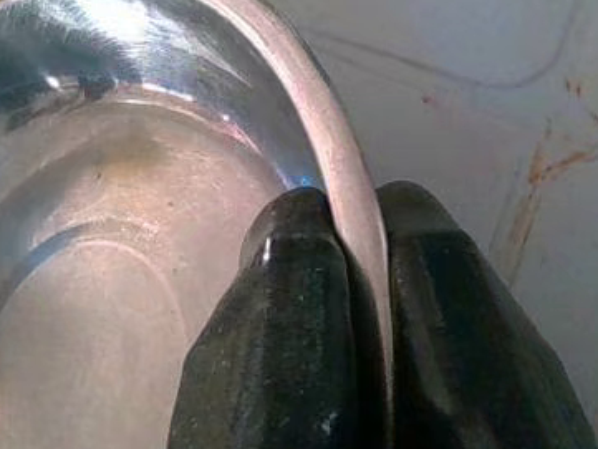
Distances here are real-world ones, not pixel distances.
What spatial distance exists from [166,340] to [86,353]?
2.1cm

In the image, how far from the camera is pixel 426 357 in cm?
6.3

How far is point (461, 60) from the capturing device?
12.6 cm

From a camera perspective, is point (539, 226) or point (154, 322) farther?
point (154, 322)

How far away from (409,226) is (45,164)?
0.371ft

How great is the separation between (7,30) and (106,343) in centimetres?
7.0

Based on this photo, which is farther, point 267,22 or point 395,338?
point 267,22

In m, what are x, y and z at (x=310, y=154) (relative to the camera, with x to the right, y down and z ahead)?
(0.001, -0.009, 0.085)

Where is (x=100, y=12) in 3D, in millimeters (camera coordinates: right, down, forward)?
(-40, -43, 131)

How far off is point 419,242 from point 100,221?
0.318 feet

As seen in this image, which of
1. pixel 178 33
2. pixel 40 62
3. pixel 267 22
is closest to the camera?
pixel 267 22

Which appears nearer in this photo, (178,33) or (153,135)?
(178,33)

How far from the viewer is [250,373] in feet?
0.203

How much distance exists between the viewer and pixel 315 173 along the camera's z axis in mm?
84

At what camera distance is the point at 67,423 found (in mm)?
136

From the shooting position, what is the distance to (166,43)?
129 millimetres

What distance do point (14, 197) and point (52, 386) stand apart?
0.160ft

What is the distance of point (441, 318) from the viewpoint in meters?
0.064

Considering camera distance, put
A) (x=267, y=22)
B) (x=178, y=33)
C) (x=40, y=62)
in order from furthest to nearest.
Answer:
(x=40, y=62)
(x=178, y=33)
(x=267, y=22)

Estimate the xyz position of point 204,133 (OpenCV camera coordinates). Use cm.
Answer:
(-2.0, -1.9, 13.9)

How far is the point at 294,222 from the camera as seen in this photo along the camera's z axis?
0.078 m

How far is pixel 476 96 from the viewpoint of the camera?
0.123 m

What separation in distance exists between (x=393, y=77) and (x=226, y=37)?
0.038 m
